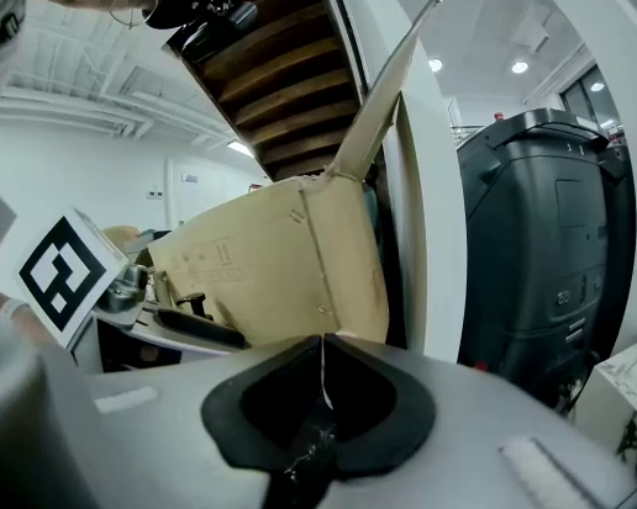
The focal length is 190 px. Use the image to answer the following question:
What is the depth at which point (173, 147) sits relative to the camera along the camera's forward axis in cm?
206.7

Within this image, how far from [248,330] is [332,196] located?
0.267 meters

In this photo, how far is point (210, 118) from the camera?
1.849 metres

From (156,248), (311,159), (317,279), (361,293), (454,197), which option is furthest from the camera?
(311,159)

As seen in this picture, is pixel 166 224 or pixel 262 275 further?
pixel 166 224

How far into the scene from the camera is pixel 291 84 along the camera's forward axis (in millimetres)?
1260

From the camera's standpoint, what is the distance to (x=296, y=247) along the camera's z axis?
0.714 ft

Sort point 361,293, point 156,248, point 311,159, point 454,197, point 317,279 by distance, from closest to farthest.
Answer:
point 317,279, point 361,293, point 454,197, point 156,248, point 311,159

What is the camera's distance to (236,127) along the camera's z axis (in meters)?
1.553

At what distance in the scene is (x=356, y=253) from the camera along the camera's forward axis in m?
0.282

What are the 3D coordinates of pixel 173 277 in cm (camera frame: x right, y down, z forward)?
(-33.9, 5.9, 37.4)

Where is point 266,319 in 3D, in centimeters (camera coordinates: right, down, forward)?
(-8.2, 10.4, 28.2)

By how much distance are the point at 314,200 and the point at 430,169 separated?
0.311m

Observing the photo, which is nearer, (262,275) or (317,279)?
(317,279)

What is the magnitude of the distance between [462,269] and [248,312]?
1.456 ft

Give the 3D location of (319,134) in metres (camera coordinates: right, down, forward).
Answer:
(0.005, -1.238, 1.711)

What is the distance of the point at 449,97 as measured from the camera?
381.3 cm

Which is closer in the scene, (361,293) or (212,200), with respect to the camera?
(361,293)

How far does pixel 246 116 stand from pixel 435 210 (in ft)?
6.308

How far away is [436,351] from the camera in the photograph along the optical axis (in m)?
0.411

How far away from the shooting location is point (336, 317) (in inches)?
9.40

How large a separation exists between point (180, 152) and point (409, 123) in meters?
3.178

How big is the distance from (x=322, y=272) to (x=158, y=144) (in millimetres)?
3146
